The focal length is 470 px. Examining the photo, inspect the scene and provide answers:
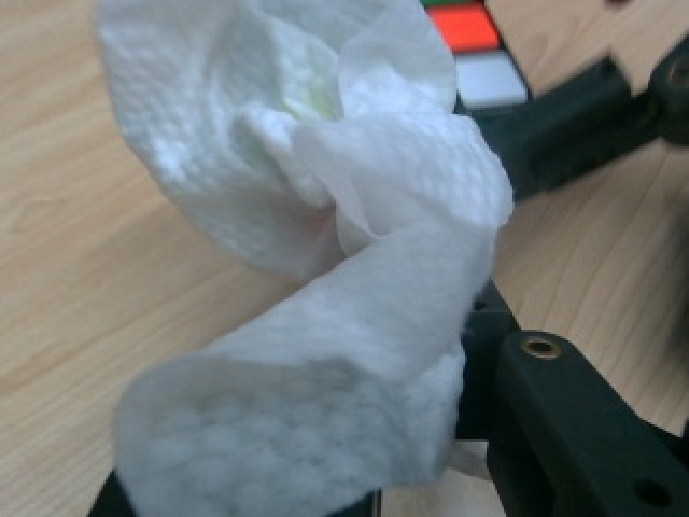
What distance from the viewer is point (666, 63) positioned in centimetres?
7.7

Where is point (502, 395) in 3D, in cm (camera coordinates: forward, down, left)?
(6.9, 2.1, -2.4)

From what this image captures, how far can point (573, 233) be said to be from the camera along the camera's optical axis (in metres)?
0.190

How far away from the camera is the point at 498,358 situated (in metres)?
0.076

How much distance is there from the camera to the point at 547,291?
0.174m

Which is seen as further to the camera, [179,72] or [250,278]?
[250,278]

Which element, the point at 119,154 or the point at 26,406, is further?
the point at 119,154

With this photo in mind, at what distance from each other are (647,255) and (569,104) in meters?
0.134

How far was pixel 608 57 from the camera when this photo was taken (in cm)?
8.2

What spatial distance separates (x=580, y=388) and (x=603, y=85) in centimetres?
5.5

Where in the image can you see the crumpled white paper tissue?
(347, 248)

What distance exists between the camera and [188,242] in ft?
0.592

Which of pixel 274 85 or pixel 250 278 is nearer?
pixel 274 85

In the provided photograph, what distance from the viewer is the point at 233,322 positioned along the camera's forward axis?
0.163 metres

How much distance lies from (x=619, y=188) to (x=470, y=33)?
0.140 m

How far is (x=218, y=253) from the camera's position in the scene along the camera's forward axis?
17.8cm

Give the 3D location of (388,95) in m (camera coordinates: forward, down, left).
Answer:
(0.080, -0.028, -0.008)
